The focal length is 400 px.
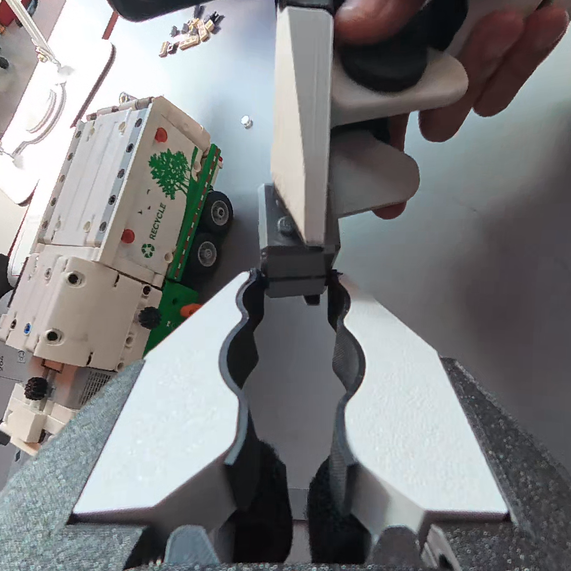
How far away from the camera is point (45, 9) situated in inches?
122.71

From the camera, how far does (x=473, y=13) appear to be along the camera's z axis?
6.23 inches

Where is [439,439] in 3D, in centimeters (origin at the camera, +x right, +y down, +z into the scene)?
(3.0, 3.0, 7.2)

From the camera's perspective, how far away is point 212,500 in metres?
0.065

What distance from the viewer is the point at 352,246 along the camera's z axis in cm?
24.8

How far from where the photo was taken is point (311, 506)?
0.195 meters

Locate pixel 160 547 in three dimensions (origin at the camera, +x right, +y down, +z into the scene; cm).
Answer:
(-1.9, 4.2, 6.0)

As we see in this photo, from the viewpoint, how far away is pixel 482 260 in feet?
0.667

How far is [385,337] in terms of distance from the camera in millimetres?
101

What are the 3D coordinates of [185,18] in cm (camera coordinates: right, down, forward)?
(-10.0, -27.0, 44.5)

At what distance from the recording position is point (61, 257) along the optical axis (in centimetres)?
22.7

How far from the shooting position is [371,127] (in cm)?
17.9
